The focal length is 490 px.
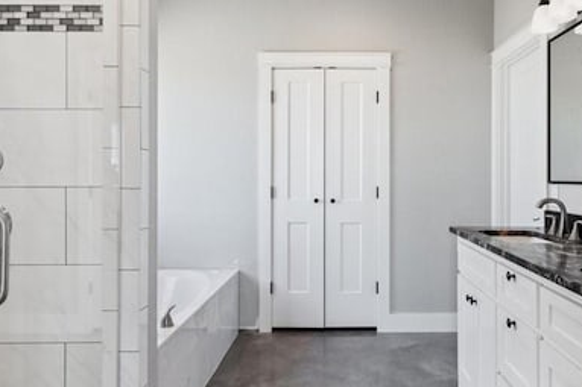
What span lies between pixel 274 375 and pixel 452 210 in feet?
5.90

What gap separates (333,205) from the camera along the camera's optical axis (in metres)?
3.79

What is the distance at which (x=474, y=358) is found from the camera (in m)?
2.30

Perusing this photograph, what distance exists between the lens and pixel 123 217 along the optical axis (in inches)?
71.8

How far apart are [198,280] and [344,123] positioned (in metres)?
1.61

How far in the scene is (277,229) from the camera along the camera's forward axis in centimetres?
383

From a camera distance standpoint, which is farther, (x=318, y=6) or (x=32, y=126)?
(x=318, y=6)

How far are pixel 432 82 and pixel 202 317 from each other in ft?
7.82

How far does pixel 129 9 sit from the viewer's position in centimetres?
180

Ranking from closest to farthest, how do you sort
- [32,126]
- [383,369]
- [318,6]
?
[32,126], [383,369], [318,6]

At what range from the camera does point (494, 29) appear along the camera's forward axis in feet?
11.8

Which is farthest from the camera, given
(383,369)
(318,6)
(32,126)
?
(318,6)

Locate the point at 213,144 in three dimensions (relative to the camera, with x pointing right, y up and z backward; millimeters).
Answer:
(-587, 381, -3863)

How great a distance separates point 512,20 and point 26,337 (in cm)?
329

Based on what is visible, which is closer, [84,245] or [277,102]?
[84,245]

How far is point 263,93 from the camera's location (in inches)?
148

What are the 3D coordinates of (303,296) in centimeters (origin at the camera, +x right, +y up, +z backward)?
(11, -80, -384)

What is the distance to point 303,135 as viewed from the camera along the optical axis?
379 centimetres

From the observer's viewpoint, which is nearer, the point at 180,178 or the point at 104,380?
the point at 104,380

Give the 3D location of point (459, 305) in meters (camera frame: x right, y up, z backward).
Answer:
(0.90, -0.59, -2.54)

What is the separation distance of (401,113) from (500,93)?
29.3 inches

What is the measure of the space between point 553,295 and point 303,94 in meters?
2.66

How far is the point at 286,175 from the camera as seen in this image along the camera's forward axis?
3805 mm
